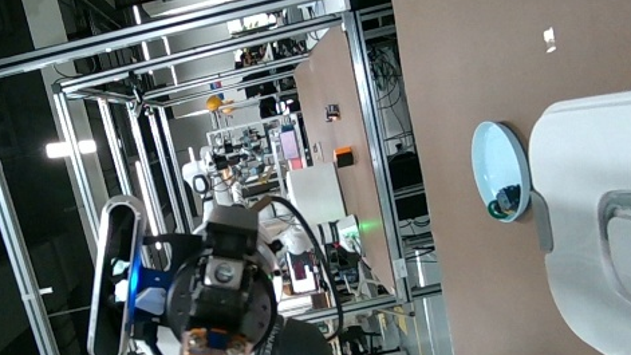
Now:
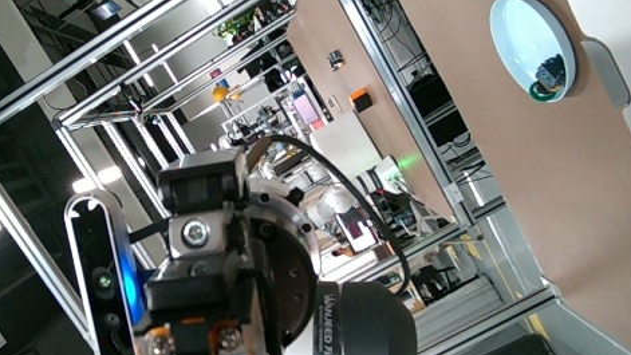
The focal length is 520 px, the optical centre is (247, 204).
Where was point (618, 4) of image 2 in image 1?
[561, 177]
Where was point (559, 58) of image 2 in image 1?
[518, 188]
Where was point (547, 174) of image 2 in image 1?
[482, 279]
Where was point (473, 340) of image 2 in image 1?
out of view
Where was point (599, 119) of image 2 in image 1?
[535, 249]
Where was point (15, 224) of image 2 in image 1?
out of view
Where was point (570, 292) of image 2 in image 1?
out of view
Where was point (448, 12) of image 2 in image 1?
[442, 114]
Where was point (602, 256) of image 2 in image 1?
out of view
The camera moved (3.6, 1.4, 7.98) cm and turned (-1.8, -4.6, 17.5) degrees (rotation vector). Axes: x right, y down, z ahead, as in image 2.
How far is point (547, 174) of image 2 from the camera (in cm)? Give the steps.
Same point in image 1: (482, 279)
Lens distortion: small
Corrected for the turn = (482, 279) rotated by (1.8, 4.6, -17.5) degrees = (543, 182)
Disparity in y = 182 - 174 = 8 px, too small to triangulate
Depth ≈ 104.4 cm
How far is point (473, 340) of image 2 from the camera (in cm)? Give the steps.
Same point in image 1: out of view, so can't triangulate
Depth ≈ 143.4 cm
